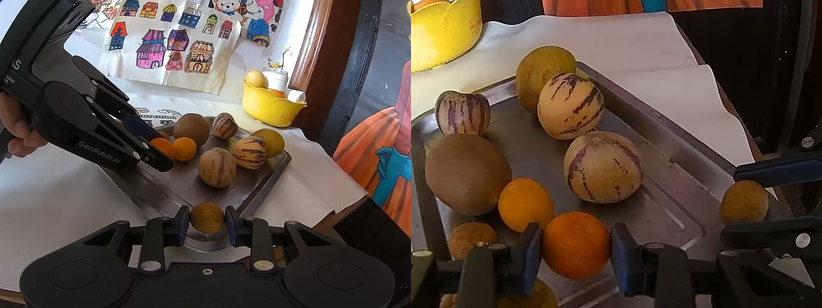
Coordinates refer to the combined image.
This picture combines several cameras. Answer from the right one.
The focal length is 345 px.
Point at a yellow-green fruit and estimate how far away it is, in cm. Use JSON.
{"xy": [545, 71], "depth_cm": 29.4}
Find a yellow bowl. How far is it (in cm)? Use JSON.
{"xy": [428, 39], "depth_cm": 40.8}
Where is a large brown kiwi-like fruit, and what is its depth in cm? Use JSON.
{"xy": [467, 173], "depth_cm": 20.7}
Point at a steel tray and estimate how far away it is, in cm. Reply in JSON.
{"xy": [669, 147], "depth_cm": 24.6}
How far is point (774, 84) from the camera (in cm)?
93.1
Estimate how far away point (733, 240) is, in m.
0.156
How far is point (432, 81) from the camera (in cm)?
42.9
